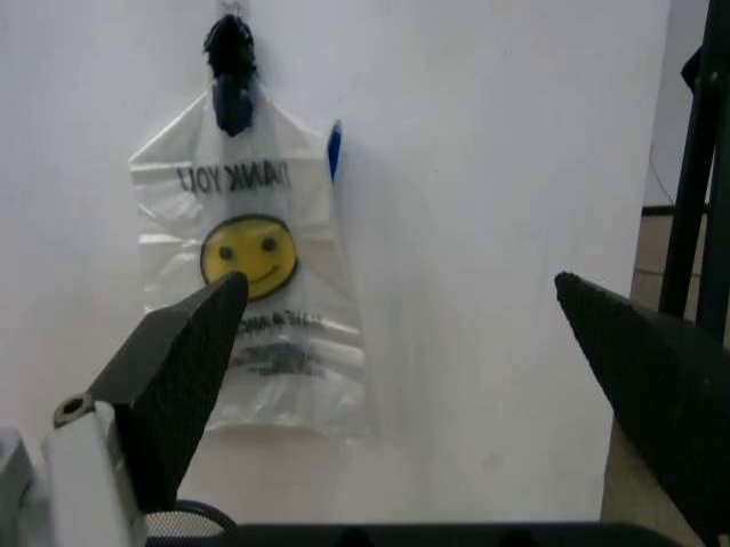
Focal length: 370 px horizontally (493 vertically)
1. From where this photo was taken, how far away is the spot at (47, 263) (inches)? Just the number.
21.7
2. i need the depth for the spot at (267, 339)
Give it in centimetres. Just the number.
56.1
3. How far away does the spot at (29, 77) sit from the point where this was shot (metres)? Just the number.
0.490
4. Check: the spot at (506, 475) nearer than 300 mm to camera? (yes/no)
no
